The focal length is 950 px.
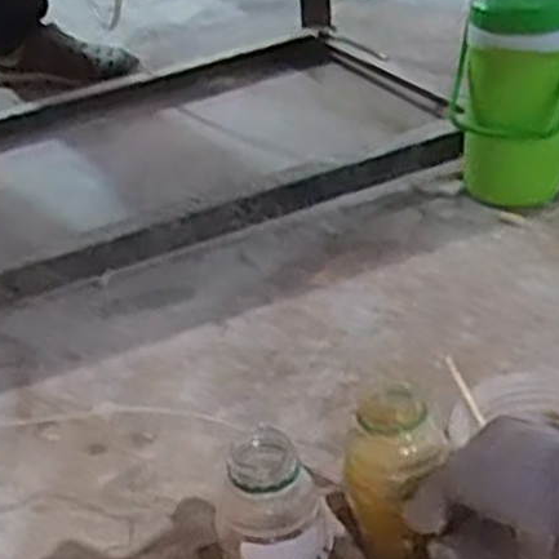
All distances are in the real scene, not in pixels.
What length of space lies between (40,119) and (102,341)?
0.631 m

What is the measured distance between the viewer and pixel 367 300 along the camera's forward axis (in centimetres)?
100.4

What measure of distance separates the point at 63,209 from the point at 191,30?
2.248 ft

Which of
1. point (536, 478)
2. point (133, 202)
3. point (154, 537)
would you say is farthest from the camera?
point (133, 202)

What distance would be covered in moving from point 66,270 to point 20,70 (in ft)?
2.228

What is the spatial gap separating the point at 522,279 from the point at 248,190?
335 mm

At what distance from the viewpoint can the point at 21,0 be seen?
1566 mm

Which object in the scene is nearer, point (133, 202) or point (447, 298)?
point (447, 298)

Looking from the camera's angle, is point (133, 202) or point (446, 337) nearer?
point (446, 337)

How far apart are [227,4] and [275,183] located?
2.832 ft

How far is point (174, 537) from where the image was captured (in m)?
0.753

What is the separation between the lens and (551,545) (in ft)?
1.408

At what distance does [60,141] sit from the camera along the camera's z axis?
1.406 metres

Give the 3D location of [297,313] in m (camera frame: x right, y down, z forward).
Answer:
(0.019, 0.036, 0.994)

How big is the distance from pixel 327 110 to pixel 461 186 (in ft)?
1.046

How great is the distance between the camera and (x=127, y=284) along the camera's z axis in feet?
3.500

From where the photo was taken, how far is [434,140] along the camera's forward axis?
1.205 m

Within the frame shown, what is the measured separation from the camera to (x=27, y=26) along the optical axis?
62.27 inches

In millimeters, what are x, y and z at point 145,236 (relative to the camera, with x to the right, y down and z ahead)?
(-157, -49, 1106)

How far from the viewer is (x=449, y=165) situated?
1.200 meters

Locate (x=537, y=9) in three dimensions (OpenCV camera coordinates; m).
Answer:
(0.268, -0.279, 1.037)

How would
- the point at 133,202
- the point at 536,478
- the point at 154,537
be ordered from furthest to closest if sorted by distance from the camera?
the point at 133,202 → the point at 154,537 → the point at 536,478

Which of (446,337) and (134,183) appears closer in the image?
(446,337)
